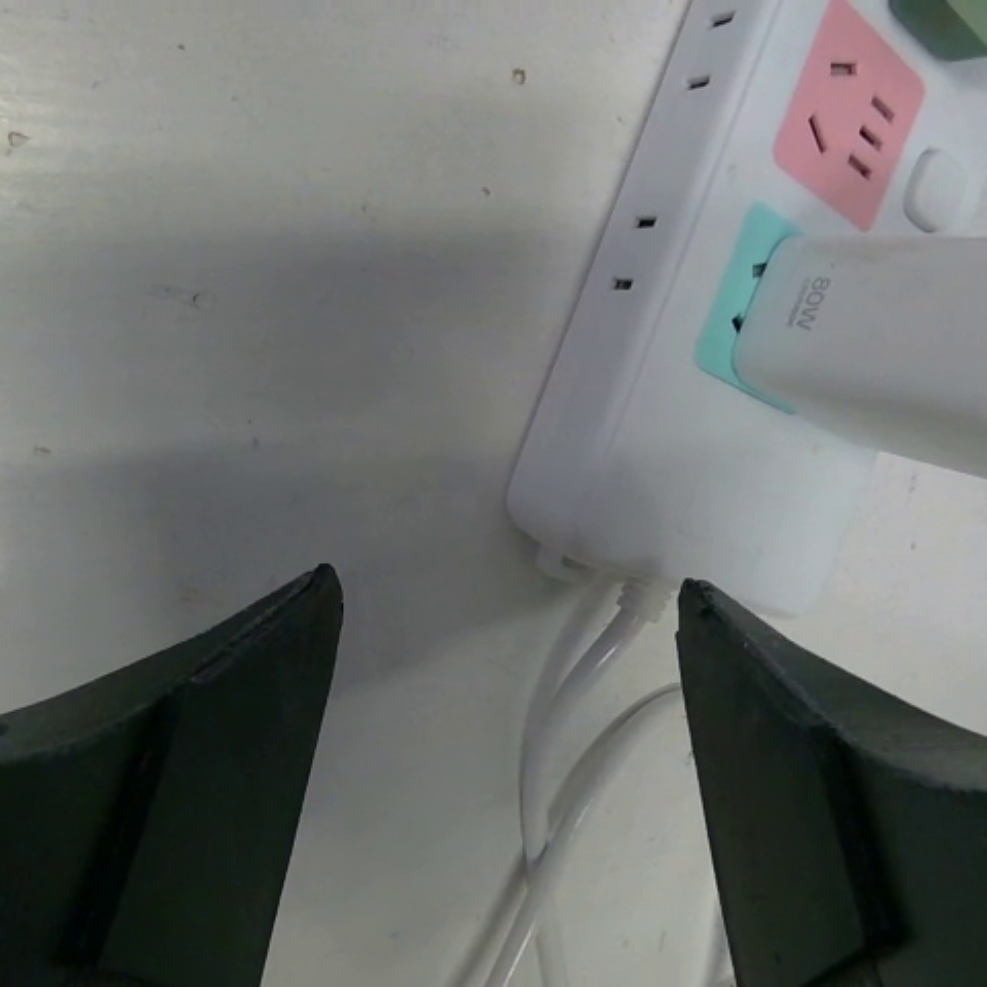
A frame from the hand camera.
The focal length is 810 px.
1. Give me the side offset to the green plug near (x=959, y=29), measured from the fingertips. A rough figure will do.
9 centimetres right
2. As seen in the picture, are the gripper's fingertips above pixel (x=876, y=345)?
no
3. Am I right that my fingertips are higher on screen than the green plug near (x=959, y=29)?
no
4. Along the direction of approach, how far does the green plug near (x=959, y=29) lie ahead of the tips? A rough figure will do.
9 centimetres
